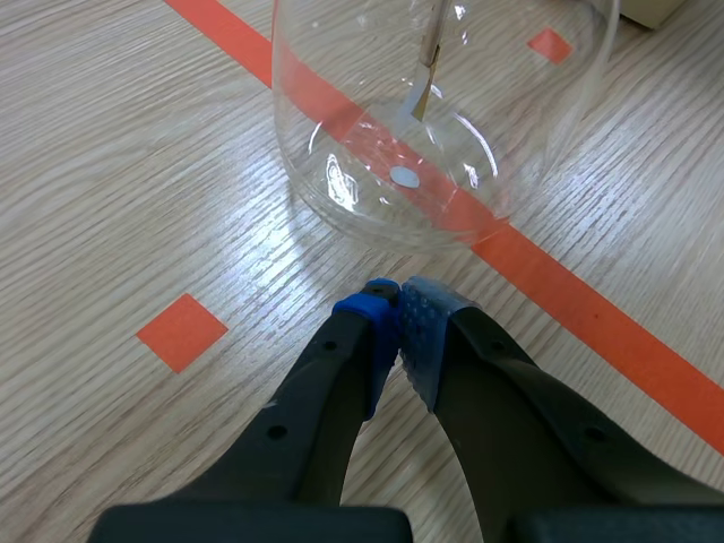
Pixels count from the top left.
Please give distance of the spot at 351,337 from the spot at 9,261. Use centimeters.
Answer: Just about 12.8 centimeters.
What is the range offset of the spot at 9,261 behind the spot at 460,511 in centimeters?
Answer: About 2.3 centimeters.
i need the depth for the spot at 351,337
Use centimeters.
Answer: I'd estimate 9.1 centimeters.
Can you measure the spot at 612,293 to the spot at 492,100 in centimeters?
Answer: My estimate is 9.9 centimeters.
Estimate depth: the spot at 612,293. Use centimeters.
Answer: It's 15.6 centimeters away.
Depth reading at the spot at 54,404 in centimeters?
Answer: Approximately 12.7 centimeters.
